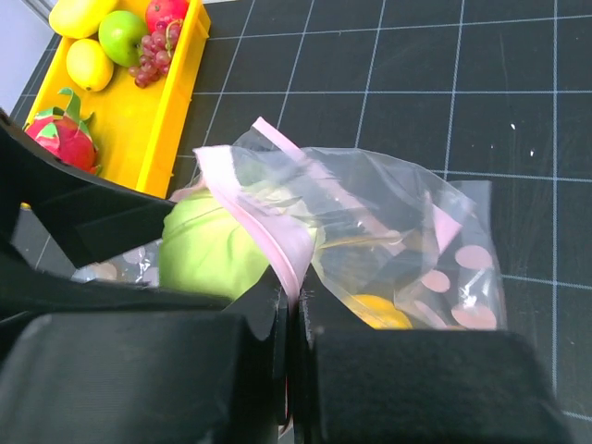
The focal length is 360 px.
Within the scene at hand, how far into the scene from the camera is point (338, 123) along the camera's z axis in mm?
458

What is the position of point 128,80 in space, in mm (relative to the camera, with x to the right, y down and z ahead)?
(-279, -233, 593)

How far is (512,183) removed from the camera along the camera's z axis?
0.374m

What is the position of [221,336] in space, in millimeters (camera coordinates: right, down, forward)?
(-9, 13, 41)

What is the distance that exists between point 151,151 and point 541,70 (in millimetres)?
469

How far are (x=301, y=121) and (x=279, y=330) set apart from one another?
421 millimetres

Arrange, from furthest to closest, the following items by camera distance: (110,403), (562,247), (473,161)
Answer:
(473,161) > (562,247) > (110,403)

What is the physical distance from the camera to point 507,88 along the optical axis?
1.357ft

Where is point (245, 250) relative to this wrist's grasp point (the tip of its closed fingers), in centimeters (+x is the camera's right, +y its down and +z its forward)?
(-2.1, -0.5, 2.0)

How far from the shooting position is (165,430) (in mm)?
31

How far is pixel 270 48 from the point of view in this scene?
53.9cm

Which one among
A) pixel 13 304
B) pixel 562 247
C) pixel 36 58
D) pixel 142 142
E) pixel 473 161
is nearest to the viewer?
pixel 13 304

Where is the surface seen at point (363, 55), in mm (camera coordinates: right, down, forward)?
(90, -223, 486)

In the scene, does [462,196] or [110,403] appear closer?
[110,403]

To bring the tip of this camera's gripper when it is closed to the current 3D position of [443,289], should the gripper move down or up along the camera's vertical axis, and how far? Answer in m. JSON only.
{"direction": "down", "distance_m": 0.046}

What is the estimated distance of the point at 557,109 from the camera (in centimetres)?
38.9

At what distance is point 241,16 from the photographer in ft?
1.909

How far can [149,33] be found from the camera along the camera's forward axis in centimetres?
55.9

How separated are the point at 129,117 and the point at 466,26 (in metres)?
0.498

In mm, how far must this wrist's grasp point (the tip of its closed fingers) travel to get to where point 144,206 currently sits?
118

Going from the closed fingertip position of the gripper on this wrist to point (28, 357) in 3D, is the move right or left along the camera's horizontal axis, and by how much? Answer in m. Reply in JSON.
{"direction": "left", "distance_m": 0.021}

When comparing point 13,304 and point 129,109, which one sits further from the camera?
point 129,109

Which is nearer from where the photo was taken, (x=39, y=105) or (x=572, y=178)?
(x=572, y=178)

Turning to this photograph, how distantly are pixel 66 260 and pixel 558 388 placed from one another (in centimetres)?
57.9

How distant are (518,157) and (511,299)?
0.499 feet

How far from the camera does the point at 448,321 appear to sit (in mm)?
328

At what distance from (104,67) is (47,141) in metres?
0.186
